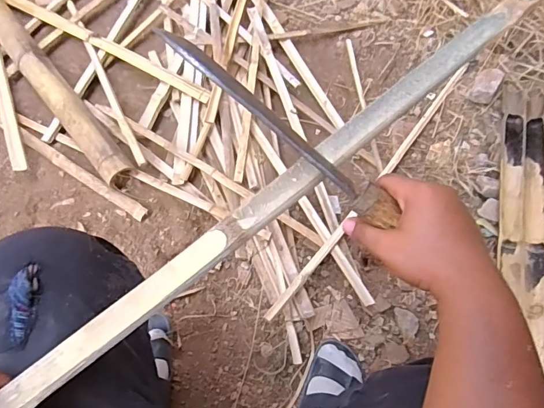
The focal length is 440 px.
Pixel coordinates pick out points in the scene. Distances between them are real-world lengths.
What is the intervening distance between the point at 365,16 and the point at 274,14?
0.270 metres

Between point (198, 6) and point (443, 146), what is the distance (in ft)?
2.429

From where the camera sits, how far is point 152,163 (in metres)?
0.973

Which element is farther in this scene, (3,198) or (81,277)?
(3,198)

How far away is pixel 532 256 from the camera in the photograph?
885 mm

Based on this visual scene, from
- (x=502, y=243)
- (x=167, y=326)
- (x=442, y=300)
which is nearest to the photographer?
(x=442, y=300)

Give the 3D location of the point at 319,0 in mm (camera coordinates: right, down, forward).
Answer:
(140, -593, 1344)

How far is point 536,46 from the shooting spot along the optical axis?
4.032 ft

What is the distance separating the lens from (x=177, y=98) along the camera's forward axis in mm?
1081

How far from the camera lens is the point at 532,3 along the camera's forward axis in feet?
1.482

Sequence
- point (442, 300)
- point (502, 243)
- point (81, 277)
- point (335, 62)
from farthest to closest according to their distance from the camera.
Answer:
point (335, 62) → point (502, 243) → point (81, 277) → point (442, 300)

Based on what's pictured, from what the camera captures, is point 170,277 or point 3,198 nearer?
point 170,277

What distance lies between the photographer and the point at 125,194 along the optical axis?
0.952 meters

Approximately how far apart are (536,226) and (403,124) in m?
0.401

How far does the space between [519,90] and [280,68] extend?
62.6 cm

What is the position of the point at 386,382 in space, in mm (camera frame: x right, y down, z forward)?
(109, 170, 398)

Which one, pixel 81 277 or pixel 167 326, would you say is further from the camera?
pixel 167 326

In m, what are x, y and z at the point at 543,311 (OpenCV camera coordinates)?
(0.521, 0.207, 0.807)

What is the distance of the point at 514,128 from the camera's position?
1.071 m

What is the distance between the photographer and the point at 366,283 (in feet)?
2.906

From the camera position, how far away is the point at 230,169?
0.962m

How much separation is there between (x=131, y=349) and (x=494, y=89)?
109.0 centimetres

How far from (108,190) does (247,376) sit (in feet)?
1.618
